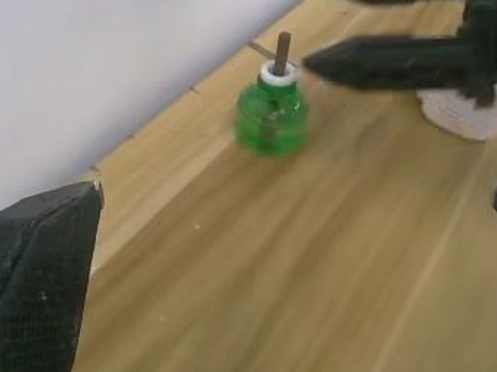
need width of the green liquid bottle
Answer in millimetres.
42 millimeters
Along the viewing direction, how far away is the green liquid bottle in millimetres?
346 millimeters
